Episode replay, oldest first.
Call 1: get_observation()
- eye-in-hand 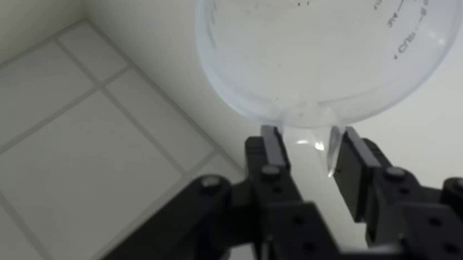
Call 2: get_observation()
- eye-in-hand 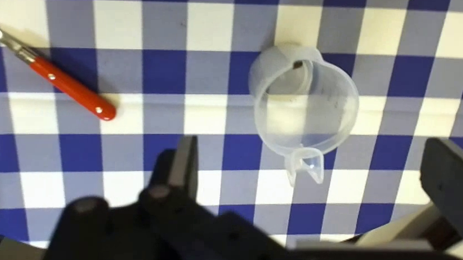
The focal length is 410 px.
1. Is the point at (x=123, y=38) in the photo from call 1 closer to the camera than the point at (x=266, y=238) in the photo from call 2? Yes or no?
no
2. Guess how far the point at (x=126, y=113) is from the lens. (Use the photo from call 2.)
roughly 40 cm
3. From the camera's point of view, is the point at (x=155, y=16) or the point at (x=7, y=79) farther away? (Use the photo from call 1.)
the point at (x=7, y=79)
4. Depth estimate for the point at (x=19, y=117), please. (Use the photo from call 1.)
roughly 132 cm
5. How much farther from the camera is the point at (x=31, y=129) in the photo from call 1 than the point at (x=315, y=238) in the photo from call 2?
81 cm
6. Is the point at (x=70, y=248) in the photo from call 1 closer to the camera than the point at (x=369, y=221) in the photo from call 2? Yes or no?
no
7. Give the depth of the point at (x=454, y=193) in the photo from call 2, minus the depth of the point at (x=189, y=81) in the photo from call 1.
-104 cm
